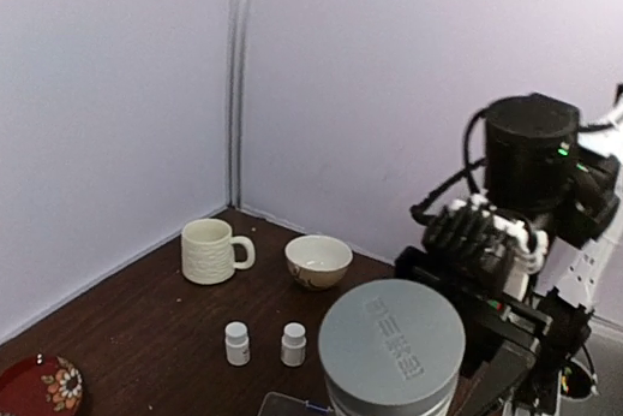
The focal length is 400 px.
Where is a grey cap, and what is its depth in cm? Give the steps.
Position in the image: (391, 336)
Opposite edges: (319, 349), (464, 335)
Span in the image = sqrt((464 - 319)^2 + (349 - 335)^2) = 146 px
True span ≈ 4.9 cm
Depth = focal length * true span / span in the image = 400 * 4.9 / 146 = 13.4 cm
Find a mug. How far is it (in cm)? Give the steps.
Position in the image: (210, 263)
Opposite edges: (218, 220), (218, 281)
Span in the image = 281 - 220 = 61 px
True span ≈ 11.2 cm
Depth = focal length * true span / span in the image = 400 * 11.2 / 61 = 73.4 cm
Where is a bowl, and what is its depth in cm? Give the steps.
Position in the image: (322, 269)
Opposite edges: (288, 268), (352, 253)
Span in the image = sqrt((352 - 288)^2 + (268 - 253)^2) = 66 px
True span ≈ 11.8 cm
Depth = focal length * true span / span in the image = 400 * 11.8 / 66 = 71.5 cm
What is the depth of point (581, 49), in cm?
54.2
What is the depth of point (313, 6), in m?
0.73
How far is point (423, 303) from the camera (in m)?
0.14
